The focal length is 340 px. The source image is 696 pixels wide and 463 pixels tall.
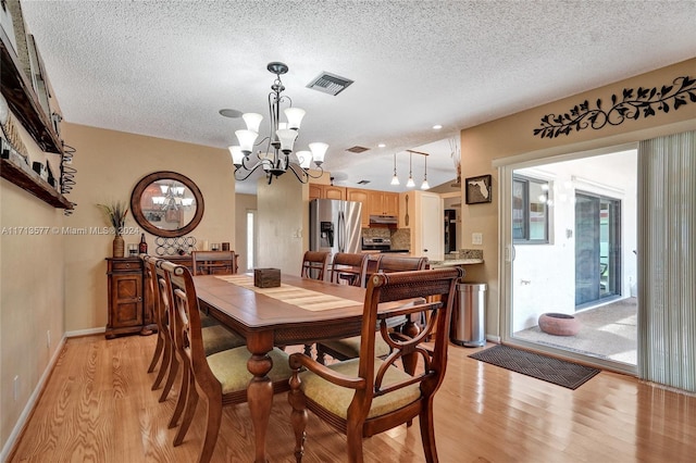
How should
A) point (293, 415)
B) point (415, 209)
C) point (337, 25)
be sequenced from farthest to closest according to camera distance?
point (415, 209), point (337, 25), point (293, 415)

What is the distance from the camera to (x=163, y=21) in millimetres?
2059

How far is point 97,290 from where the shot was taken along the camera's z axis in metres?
4.00

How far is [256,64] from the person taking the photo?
254 cm

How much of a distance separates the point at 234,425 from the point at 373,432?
1141 millimetres

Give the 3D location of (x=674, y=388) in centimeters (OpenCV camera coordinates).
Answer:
(239, 115, 247)

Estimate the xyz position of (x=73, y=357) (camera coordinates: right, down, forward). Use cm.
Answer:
(-259, 118, 318)

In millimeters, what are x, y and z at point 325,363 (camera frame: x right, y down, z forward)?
(-194, 1150, 2938)

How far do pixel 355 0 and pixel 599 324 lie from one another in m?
4.02

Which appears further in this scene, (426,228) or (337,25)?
(426,228)

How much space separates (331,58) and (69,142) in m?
3.35

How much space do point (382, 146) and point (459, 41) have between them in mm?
2519

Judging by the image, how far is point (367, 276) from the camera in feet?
9.84

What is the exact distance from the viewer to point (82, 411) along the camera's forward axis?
2162 mm

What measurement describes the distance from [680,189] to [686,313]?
909mm

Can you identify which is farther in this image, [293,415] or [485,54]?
[485,54]

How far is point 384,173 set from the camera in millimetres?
7098

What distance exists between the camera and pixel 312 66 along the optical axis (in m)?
2.58

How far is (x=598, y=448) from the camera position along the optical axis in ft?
5.85

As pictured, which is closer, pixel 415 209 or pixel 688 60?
pixel 688 60

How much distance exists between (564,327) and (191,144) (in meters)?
5.05

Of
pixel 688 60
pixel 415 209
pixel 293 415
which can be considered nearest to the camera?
pixel 293 415

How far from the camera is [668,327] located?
8.31ft
